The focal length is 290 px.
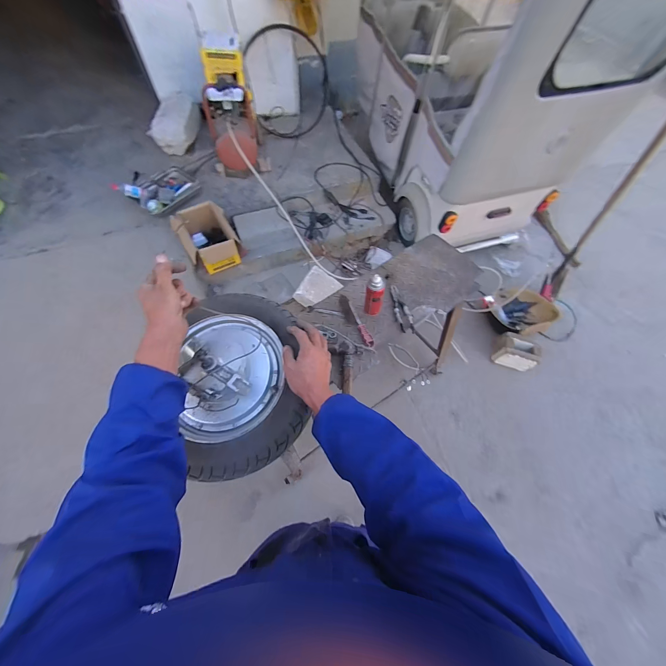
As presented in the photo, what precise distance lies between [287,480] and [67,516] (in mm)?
1231

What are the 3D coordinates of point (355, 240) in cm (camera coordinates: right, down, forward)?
(16.3, -66.1, 205.5)

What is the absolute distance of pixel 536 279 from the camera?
6.661 ft

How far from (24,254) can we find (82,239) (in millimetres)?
296

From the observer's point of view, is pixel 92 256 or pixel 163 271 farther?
pixel 92 256

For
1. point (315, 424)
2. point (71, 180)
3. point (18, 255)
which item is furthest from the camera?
point (71, 180)

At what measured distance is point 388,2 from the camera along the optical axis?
1.947 m

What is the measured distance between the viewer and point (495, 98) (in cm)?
117.5

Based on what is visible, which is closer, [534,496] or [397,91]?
[534,496]

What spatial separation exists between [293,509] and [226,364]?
3.817 feet

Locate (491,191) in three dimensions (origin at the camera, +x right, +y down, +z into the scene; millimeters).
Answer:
(889, -796, 1605)

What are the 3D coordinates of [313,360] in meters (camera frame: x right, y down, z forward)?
(-0.037, 0.052, 0.546)

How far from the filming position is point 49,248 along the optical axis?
1.659 meters

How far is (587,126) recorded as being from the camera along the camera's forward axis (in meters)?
1.416

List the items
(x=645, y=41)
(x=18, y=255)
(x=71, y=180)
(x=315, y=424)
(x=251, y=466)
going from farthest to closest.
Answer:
1. (x=71, y=180)
2. (x=18, y=255)
3. (x=645, y=41)
4. (x=251, y=466)
5. (x=315, y=424)

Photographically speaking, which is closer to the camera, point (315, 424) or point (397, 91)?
point (315, 424)

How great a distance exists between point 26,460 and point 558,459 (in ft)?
9.882

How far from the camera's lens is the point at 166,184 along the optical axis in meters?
1.851

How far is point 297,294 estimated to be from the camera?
169.2cm

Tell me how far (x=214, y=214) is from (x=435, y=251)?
1.334 metres

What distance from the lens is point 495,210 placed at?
180.4 cm

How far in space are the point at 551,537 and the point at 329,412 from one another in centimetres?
184.1

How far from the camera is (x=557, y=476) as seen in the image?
1.821m
